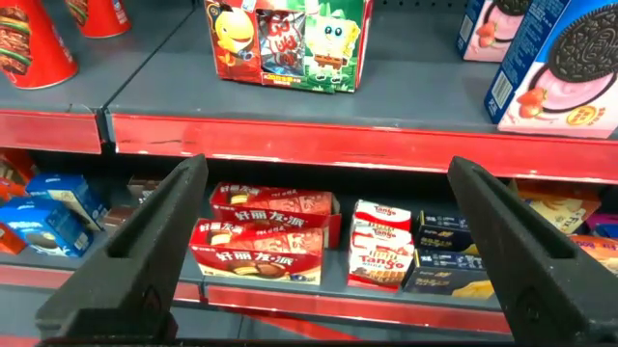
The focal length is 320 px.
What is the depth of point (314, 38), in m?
0.327
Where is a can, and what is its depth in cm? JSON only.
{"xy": [99, 14], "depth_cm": 43.1}
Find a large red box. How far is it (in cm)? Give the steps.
Position in the image: (286, 207)
Endpoints: (212, 208), (340, 221)
Apparent span = √((340 - 212)² + (221 - 208)²) = 129 px
Actual span ≈ 25.8 cm
Distance = focal length × actual span / apparent span = 320 × 25.8 / 129 = 64.0 cm
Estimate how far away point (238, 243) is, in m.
0.592
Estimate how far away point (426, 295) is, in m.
0.644
